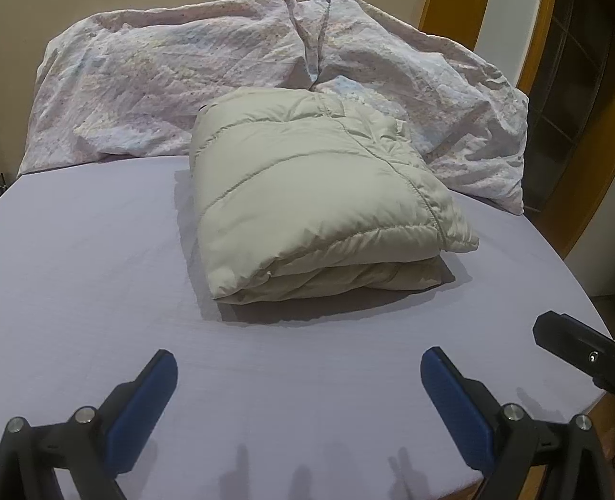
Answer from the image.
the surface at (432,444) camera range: 179 mm
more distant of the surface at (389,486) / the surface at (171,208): the surface at (171,208)
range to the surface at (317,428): 180 mm
